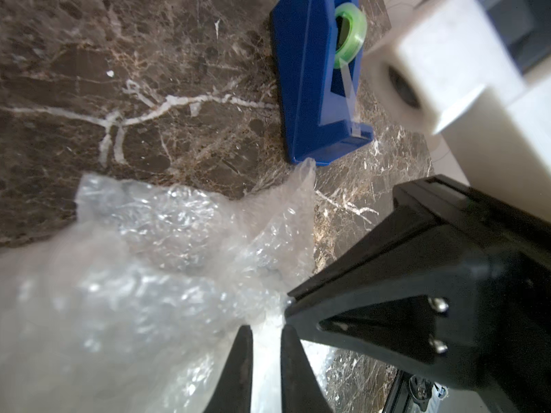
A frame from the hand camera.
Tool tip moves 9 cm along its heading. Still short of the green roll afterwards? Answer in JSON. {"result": true}
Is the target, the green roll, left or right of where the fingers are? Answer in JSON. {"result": "right"}
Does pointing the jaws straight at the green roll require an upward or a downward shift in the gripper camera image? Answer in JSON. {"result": "up"}
